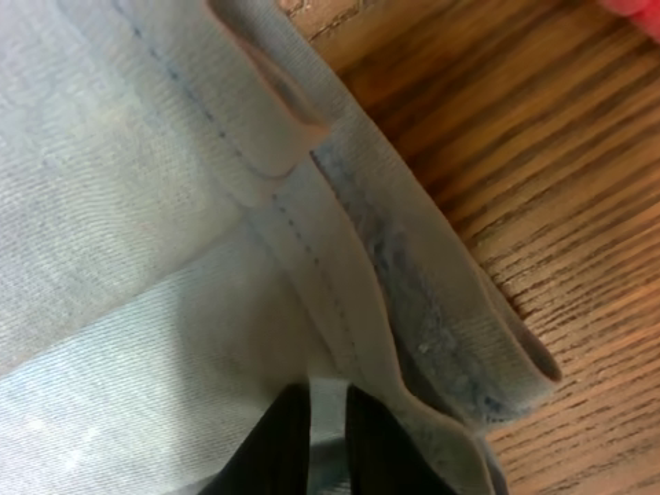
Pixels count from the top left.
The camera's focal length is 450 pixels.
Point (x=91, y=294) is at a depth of 3 in.
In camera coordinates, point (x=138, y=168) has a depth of 3 in.
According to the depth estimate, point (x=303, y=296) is 3 in from the camera.
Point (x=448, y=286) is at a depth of 3 in.
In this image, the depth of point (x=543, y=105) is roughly 3 in.
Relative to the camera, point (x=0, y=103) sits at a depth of 3 in.
